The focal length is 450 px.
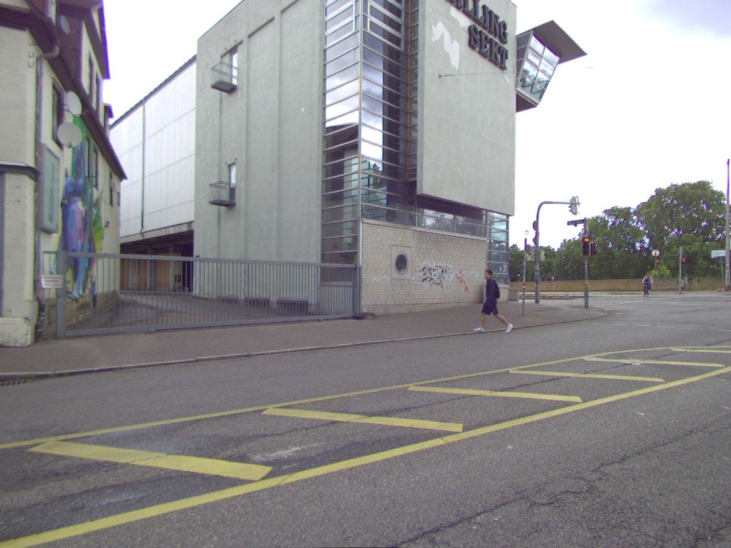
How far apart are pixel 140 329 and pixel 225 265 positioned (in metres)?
13.1

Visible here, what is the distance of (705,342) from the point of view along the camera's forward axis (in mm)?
9695

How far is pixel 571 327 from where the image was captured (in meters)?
13.0

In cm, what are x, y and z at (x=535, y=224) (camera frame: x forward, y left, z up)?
(2645, -996, 277)

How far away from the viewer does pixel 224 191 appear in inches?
982

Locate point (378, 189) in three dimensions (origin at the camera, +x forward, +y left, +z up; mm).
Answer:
(18365, -528, 3323)

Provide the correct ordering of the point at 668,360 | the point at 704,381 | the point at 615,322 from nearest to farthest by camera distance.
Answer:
the point at 704,381
the point at 668,360
the point at 615,322

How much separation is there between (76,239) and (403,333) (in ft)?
36.1

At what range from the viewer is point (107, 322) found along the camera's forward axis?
1301 cm

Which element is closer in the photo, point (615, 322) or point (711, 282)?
point (615, 322)

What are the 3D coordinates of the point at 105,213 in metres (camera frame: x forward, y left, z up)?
(20.11, 11.68, 2.62)

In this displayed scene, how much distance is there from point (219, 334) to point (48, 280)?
156 inches

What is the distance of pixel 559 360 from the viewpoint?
7.80 m

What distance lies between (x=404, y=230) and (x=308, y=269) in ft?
14.6

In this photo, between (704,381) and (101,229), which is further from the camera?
(101,229)

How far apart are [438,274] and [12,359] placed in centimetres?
1658

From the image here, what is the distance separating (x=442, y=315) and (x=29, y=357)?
40.8 ft

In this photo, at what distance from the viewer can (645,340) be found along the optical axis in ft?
32.6

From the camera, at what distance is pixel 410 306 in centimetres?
1979

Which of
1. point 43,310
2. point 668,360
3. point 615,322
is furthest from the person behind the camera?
point 615,322

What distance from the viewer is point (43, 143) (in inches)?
407

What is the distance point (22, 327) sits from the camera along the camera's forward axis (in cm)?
926

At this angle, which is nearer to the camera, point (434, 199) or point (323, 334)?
point (323, 334)
